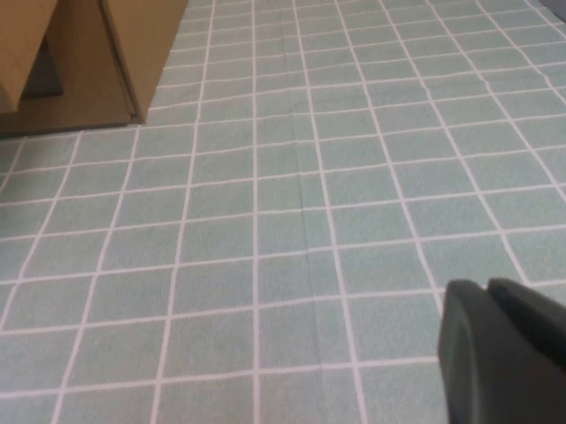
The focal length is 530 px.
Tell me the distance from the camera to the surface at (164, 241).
34.3cm.

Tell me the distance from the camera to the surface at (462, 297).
9.9cm.

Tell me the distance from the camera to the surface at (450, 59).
49.8cm.

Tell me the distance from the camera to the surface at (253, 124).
44.4cm.

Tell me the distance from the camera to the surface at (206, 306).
29.8cm.

